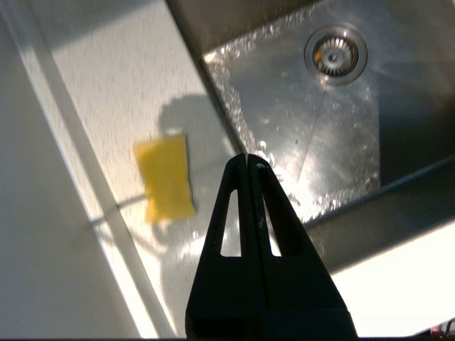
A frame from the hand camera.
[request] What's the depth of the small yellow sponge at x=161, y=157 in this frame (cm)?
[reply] About 35.6 centimetres.
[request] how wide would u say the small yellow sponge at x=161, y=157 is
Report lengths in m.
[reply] 0.052 metres
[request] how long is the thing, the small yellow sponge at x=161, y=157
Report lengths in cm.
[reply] Somewhere around 9.4 centimetres.
